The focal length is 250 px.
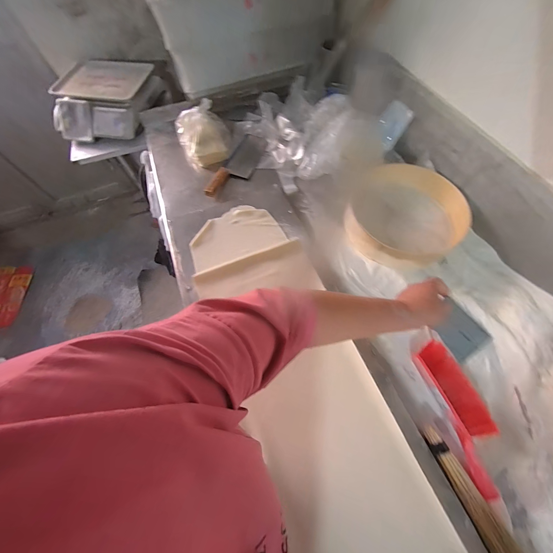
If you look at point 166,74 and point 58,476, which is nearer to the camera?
point 58,476

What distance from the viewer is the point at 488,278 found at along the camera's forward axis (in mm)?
642

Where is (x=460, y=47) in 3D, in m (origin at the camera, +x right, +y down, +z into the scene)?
(0.429, -0.534, 0.588)

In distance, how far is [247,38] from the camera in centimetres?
86.8

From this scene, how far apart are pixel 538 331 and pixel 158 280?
1.639 m

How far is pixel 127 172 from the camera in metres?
1.638

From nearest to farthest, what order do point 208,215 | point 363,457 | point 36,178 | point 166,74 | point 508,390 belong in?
point 363,457 < point 508,390 < point 208,215 < point 166,74 < point 36,178

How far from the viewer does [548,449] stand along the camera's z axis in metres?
0.482

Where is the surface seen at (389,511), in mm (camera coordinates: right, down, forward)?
(178, 370, 397)

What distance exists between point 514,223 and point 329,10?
92.6 centimetres

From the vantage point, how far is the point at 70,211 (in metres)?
1.788

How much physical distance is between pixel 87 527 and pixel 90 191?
83.87 inches

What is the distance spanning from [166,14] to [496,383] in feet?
4.401

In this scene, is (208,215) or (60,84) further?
(60,84)

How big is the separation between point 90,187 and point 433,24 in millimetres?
1965

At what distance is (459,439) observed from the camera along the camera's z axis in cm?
49.6

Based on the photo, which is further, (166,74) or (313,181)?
(166,74)

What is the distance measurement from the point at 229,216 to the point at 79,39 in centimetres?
117.0

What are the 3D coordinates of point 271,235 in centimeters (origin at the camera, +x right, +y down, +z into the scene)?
(-1.4, -11.3, 70.0)

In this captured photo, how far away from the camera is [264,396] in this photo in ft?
1.417

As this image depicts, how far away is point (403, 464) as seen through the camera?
1.360 feet

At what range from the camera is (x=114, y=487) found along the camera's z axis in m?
0.105

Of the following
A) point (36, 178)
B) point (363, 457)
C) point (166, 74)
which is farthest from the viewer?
point (36, 178)
